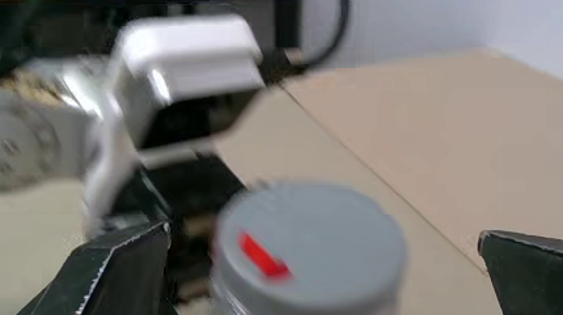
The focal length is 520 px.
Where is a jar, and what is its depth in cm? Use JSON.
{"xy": [309, 265], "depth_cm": 13.8}
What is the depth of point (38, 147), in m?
0.241
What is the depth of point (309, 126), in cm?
56.9
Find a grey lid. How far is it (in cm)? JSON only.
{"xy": [341, 248], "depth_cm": 14.5}
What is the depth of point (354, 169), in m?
0.500
